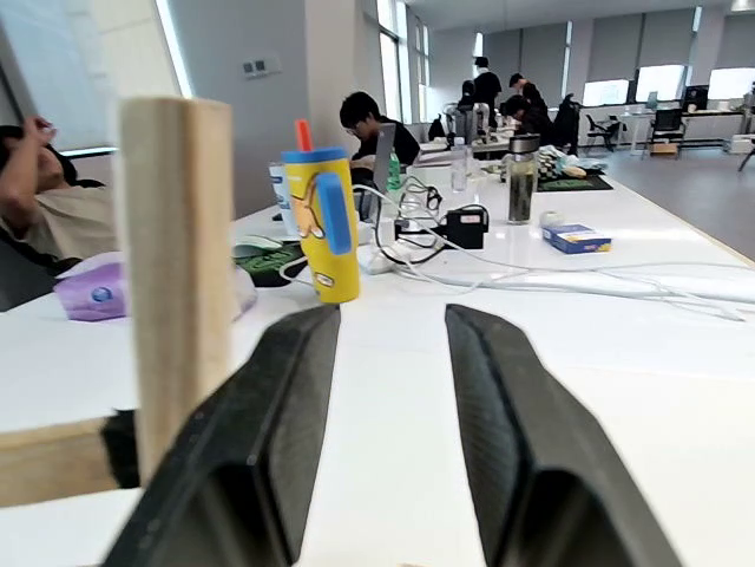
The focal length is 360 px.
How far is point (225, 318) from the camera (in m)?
0.106
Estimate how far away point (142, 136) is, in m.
0.080
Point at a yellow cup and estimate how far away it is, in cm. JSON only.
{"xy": [319, 174], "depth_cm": 39.9}
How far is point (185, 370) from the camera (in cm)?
9.8
